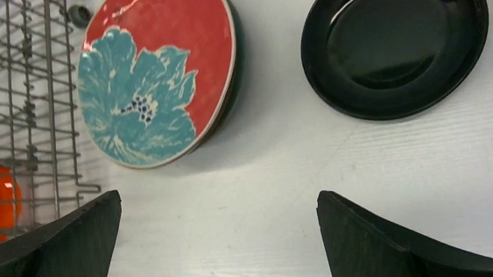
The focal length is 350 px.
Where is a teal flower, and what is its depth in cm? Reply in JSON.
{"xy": [134, 95], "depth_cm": 38.2}
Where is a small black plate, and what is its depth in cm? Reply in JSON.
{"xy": [395, 32], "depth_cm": 31.1}
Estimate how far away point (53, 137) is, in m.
0.47
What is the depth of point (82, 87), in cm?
40.8
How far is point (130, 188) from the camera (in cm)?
46.7
